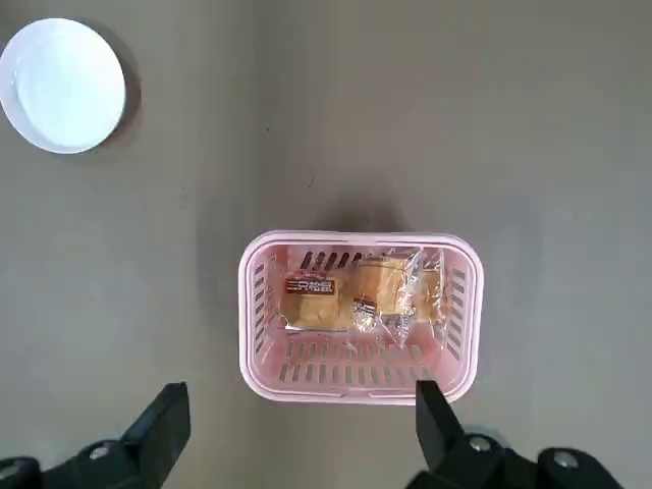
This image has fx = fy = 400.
the pink basket seen at (286, 366) z distance from camera: 52 centimetres
depth to the white plate seen at (62, 78): 57 centimetres
the pink basket seen at (286, 366) - width: 28 centimetres
